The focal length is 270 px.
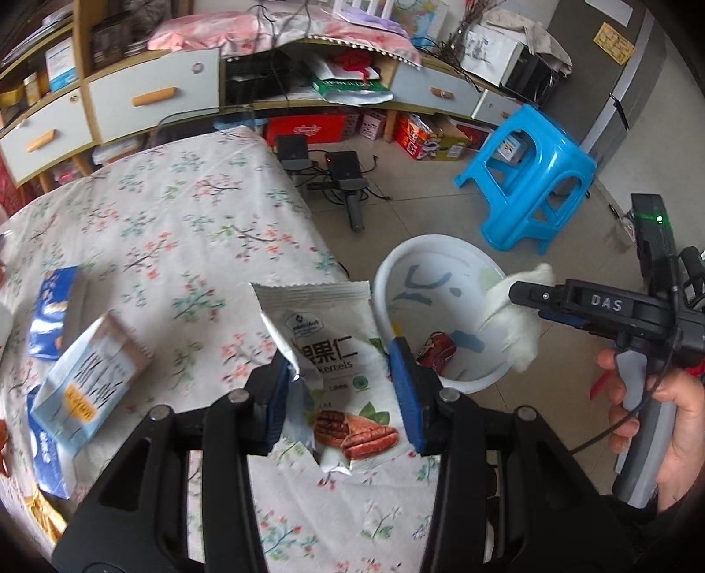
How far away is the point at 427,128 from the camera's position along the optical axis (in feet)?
2.96

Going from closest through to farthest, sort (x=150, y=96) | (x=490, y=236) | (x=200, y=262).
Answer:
1. (x=200, y=262)
2. (x=150, y=96)
3. (x=490, y=236)

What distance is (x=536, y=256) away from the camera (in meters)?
0.88

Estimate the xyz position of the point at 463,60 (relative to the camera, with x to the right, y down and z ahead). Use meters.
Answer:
(0.578, -1.037, 0.887)

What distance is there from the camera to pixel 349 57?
2.307 feet

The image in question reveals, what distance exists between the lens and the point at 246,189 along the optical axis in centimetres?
28.0

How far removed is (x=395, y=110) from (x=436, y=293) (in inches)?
32.60

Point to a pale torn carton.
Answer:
(88,384)

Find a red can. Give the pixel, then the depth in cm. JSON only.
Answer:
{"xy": [436, 353], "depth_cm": 37.4}

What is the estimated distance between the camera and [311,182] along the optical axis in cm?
73.2

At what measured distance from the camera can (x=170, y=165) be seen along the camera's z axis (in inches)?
11.05

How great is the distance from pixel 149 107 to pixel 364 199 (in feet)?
2.28

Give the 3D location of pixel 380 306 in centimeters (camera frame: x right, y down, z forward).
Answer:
(3.6, 2.9, 25.6)

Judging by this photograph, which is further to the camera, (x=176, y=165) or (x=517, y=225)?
(x=517, y=225)

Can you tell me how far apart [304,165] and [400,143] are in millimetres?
562

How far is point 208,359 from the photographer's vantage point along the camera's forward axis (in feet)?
0.60

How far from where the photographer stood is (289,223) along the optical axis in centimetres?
26.8

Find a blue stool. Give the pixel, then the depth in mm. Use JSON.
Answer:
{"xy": [529, 185], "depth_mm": 664}

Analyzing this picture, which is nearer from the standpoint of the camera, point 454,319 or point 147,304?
point 147,304

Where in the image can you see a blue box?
(51,318)

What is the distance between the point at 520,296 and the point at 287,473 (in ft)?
0.72

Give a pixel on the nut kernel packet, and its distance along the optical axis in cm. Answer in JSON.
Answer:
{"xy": [335, 353], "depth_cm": 10.9}
